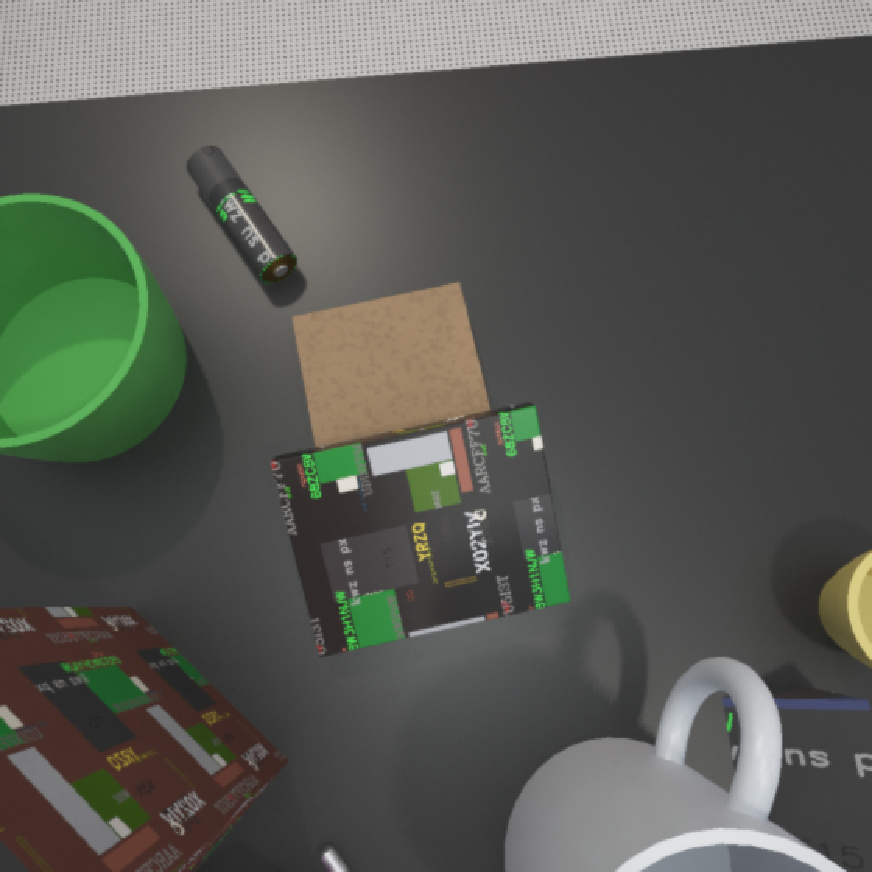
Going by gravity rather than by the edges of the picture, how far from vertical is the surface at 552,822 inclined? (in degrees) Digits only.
0
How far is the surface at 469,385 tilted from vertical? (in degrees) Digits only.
90
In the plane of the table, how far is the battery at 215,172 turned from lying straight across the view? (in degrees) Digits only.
56
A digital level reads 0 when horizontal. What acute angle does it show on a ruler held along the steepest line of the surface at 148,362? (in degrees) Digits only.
86
